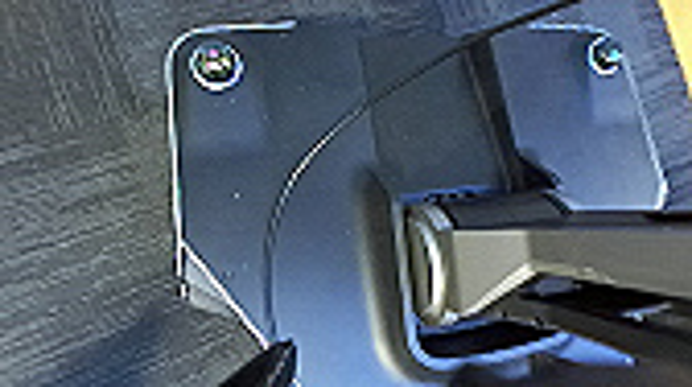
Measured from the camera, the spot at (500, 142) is 49.0 cm away.
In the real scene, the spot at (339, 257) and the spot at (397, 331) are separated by 9.7 cm, point to point.
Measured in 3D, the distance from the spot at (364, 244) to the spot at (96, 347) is 51.7 cm.
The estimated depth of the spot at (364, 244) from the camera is 40.3 cm.
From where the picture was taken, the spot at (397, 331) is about 38.3 cm away.
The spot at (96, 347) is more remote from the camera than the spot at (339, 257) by 21.2 cm.
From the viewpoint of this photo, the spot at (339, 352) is 37.2 cm away.
